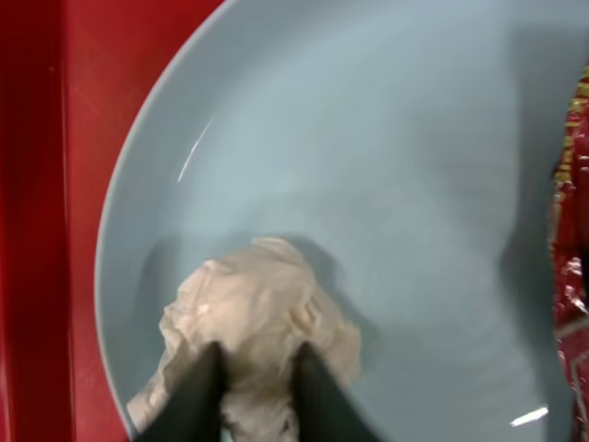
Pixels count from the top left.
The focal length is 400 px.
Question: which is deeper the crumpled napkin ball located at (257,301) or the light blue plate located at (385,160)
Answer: The light blue plate, I'd say.

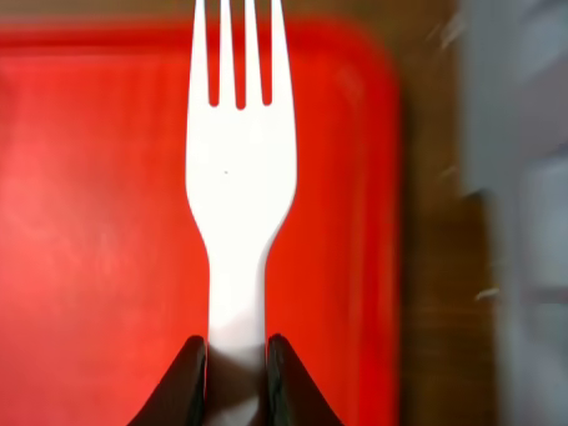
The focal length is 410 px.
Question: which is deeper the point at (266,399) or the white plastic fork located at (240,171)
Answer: The white plastic fork located at (240,171), I'd say.

